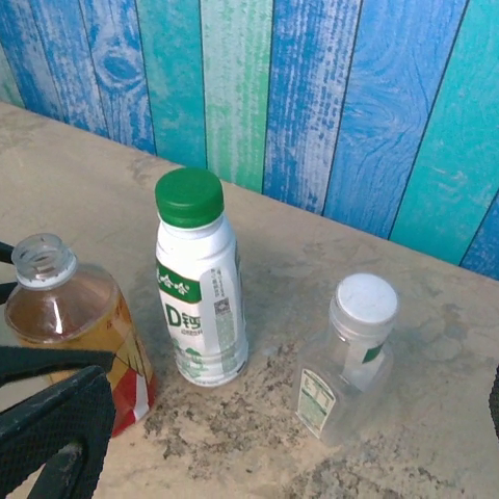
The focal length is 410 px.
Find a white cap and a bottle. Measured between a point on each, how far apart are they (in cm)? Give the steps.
White cap: at (365, 301), depth ≈ 24.0 cm
Bottle: at (197, 244), depth ≈ 25.1 cm
Offset in the image plane ≈ 10.7 cm
Depth offset = 25.1 − 24.0 = 1.1 cm
Total distance = √(offset in the image plane² + depth offset²) = √(10.7² + 1.1²) = 10.8 cm
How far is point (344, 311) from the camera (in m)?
0.238
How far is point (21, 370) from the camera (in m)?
0.214
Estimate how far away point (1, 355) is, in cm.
20.2
